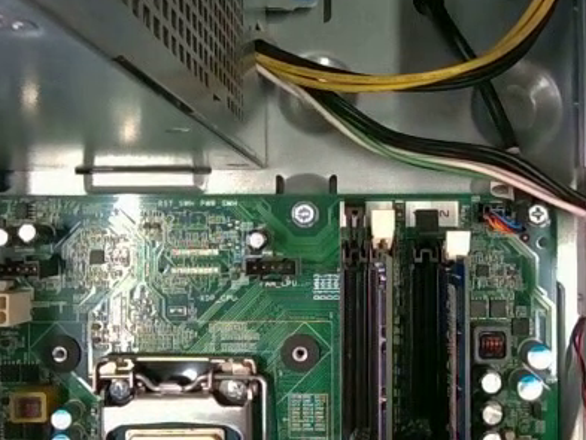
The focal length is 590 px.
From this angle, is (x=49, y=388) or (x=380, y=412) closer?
(x=380, y=412)

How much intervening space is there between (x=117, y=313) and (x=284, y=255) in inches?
2.17

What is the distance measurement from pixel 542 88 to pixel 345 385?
0.375 ft

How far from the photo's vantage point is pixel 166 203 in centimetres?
19.0

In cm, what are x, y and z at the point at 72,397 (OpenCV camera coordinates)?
(-6.8, 5.5, 19.0)

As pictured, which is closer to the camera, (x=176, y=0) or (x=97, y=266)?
(x=176, y=0)

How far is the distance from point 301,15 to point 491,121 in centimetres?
7.2

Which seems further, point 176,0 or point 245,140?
point 245,140

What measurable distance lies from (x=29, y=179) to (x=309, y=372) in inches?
4.35

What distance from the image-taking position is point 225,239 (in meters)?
0.188

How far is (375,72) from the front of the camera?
0.636 ft

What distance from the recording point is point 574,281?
0.607 ft

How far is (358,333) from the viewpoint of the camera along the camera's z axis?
0.560 feet

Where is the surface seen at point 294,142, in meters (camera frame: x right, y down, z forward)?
(0.001, -0.025, 0.196)

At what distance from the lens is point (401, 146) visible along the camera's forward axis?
179 millimetres

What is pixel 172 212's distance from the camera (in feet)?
0.623

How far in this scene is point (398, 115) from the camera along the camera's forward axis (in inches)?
7.46

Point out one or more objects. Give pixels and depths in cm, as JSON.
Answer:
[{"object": "green motherboard", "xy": [175, 278], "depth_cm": 18.9}]
